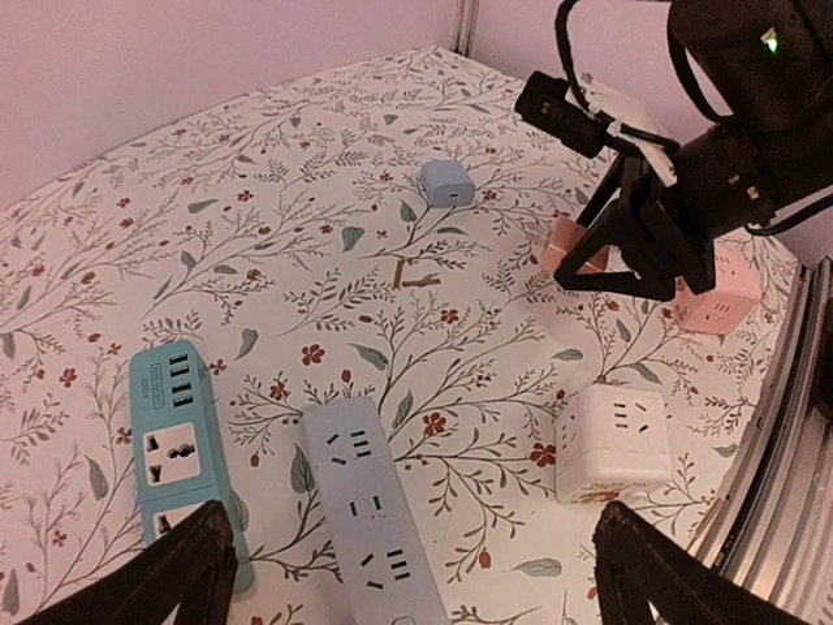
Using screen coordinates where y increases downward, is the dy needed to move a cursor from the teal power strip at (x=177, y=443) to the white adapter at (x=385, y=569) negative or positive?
Positive

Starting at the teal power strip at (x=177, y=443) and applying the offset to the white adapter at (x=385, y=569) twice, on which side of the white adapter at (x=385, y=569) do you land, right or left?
Right

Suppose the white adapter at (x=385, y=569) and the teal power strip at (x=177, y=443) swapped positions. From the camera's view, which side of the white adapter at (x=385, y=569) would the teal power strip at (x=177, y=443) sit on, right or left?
Right

